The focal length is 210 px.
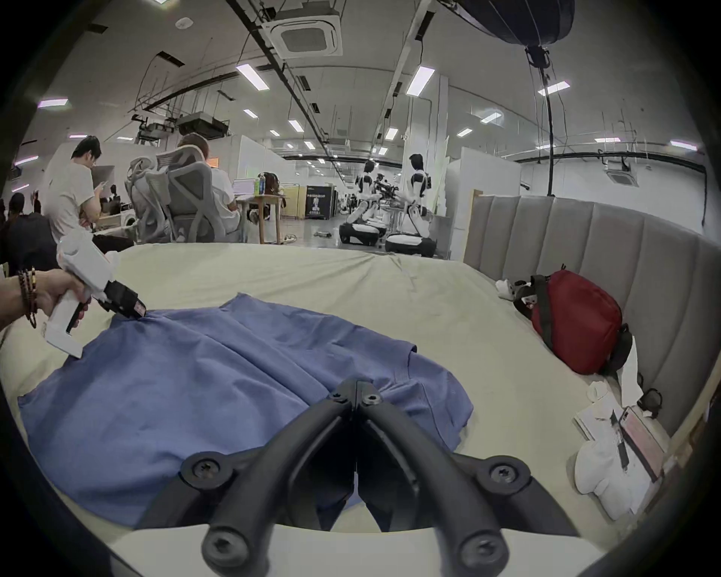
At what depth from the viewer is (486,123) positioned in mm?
4681

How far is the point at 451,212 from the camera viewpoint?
284.0 cm

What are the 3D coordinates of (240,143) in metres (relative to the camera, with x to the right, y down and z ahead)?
(-3.713, -4.508, 4.949)

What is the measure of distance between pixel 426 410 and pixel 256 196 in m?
1.896

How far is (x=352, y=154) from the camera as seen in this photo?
22.699 ft

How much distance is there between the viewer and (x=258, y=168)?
600.9 cm

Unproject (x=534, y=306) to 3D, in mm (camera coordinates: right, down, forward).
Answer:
(428, 43, 412)

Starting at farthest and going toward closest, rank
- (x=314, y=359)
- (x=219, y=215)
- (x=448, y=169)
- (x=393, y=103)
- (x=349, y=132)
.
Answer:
(x=349, y=132)
(x=393, y=103)
(x=448, y=169)
(x=219, y=215)
(x=314, y=359)

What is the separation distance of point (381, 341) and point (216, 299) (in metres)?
0.350

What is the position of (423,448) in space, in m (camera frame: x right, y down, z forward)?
(0.021, 0.053, 0.057)

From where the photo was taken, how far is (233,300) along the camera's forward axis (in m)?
0.380

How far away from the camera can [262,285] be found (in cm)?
48.7

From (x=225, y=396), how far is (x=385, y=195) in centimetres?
340.4

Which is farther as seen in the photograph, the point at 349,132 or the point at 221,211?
the point at 349,132

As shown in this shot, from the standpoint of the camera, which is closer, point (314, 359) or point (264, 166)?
point (314, 359)

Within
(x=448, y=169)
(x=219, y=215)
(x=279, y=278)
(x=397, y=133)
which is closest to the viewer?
(x=279, y=278)

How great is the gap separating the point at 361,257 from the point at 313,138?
7.934 m

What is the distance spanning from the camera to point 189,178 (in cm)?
75.8

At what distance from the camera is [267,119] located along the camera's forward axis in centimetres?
529.7

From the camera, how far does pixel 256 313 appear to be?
33.8cm

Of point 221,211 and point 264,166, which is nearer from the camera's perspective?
point 221,211

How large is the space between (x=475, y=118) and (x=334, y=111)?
4.718m

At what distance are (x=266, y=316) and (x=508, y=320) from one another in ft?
1.717
